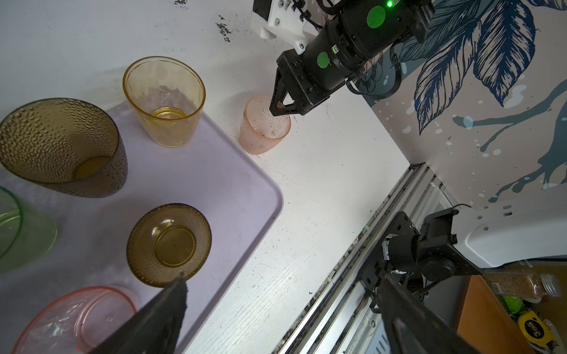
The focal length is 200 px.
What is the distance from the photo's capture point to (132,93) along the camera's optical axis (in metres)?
0.23

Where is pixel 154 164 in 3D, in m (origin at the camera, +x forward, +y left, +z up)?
(0.284, 0.182, 0.010)

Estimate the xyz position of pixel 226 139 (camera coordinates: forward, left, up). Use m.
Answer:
(0.334, 0.093, 0.052)

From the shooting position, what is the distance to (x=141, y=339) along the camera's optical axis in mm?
65

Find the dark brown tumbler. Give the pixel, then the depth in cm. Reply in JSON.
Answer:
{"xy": [61, 144], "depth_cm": 21.1}

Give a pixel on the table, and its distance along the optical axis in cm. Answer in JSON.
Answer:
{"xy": [322, 183], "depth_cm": 40.1}

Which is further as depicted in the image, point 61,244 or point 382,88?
point 382,88

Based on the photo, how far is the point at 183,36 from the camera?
0.38m

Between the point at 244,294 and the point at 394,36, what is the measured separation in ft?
1.09

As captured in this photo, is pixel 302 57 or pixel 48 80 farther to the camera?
pixel 48 80

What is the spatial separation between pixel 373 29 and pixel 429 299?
49.0cm

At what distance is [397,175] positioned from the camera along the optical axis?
51.3cm

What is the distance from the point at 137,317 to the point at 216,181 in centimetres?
25.0

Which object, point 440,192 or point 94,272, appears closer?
point 94,272

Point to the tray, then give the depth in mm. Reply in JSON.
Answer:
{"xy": [230, 190], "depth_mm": 316}

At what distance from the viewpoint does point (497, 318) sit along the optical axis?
47.0cm

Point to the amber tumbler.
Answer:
(165, 101)

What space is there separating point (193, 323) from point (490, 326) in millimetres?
634

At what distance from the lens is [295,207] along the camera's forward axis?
1.176ft

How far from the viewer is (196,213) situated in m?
0.22

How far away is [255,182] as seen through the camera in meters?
0.34
